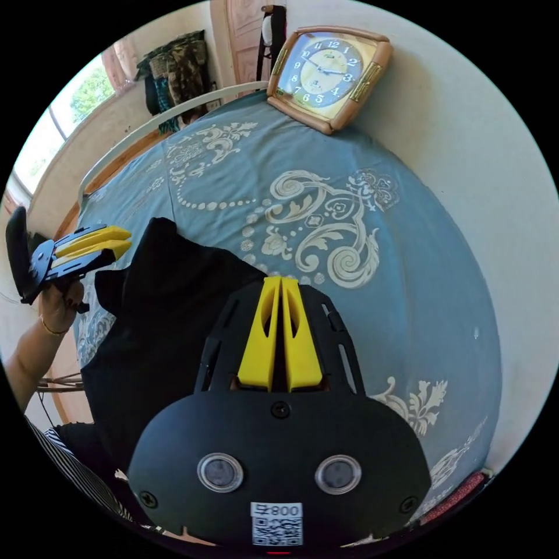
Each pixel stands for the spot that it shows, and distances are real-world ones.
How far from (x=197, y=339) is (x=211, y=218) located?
213 millimetres

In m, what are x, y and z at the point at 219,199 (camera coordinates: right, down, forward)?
(-0.123, -0.167, 0.284)

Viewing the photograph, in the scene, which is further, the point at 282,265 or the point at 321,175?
the point at 321,175

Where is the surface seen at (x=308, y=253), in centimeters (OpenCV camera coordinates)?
(4.3, -4.9, 25.3)

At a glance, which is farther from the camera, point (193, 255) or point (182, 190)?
point (182, 190)

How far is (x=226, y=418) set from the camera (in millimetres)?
41

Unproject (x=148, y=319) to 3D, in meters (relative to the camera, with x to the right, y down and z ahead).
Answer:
(-0.225, 0.060, 0.216)

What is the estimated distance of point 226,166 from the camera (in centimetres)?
30.9

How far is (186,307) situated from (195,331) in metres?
0.040

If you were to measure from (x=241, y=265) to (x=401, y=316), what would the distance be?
0.888 ft

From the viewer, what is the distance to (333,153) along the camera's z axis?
12.26 inches

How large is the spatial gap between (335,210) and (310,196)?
0.055m

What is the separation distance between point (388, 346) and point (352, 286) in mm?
112

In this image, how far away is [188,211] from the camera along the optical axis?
27.9cm

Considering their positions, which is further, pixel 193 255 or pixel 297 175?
pixel 297 175

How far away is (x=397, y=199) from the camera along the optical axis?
0.275m

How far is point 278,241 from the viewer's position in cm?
25.9

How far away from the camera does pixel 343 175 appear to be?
0.292m

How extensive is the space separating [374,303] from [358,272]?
54mm

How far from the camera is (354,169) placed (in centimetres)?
29.6

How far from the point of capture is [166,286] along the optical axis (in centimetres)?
23.0
